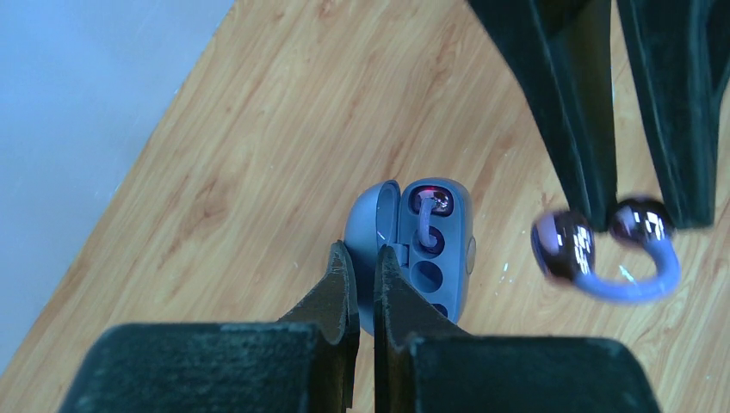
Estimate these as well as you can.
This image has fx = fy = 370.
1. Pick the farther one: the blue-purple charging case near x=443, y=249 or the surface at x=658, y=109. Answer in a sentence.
Of the pair the blue-purple charging case near x=443, y=249 and the surface at x=658, y=109, the one farther out is the blue-purple charging case near x=443, y=249.
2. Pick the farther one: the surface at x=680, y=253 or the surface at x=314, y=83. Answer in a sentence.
Of the pair the surface at x=680, y=253 and the surface at x=314, y=83, the one farther out is the surface at x=314, y=83.
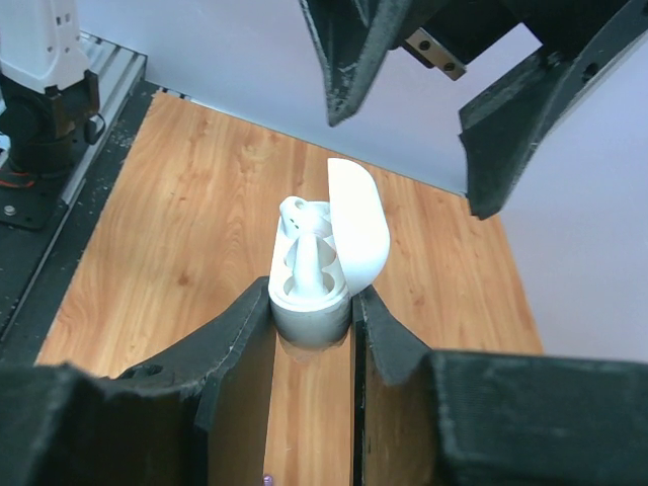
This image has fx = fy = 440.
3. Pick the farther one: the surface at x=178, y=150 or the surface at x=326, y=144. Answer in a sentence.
Of the pair the surface at x=178, y=150 and the surface at x=326, y=144, the one farther out is the surface at x=326, y=144.
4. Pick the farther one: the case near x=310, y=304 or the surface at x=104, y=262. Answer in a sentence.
Of the pair the case near x=310, y=304 and the surface at x=104, y=262, the one farther out is the surface at x=104, y=262.
